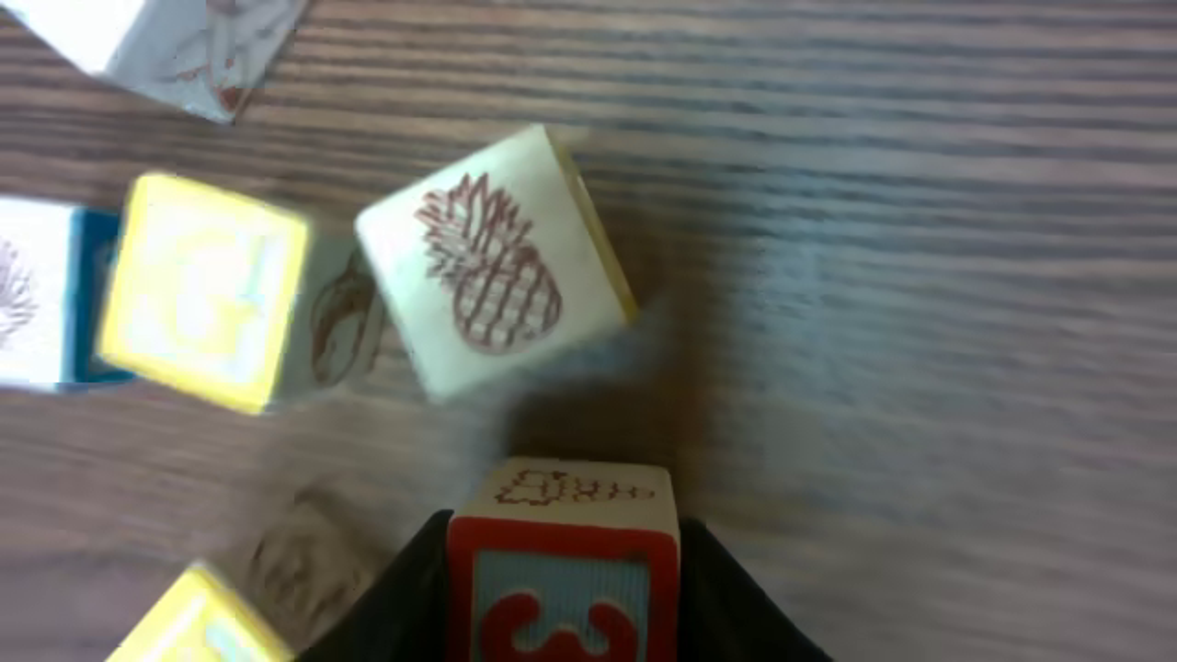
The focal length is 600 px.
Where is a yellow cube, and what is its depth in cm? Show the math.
Pixel: (203, 285)
Opposite edges: (215, 401), (272, 203)
Size in pixels = sqrt((272 - 215)^2 + (401 - 203)^2) = 206 px
True size ≈ 3.2 cm
Distance from the camera = focal length * true size / size in pixels = 600 * 3.2 / 206 = 9.3 cm
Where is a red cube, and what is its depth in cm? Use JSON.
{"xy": [559, 563], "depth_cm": 7.6}
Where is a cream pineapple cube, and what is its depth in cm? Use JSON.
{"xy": [491, 262], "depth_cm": 8.2}
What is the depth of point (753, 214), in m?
0.107
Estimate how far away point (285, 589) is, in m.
0.118
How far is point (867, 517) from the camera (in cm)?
10.8
